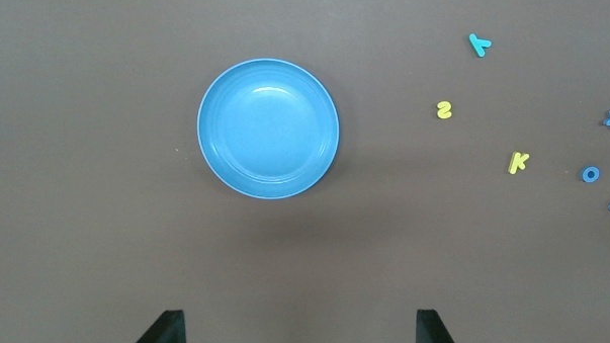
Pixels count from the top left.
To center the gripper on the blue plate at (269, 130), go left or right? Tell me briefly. From what I can see, left.
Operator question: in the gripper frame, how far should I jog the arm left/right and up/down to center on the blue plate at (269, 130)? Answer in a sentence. The gripper should go 7.3cm to the left and 8.5cm up.
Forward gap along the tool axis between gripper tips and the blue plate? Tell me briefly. About 40.8cm, forward only.
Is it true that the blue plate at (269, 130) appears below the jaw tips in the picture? No.
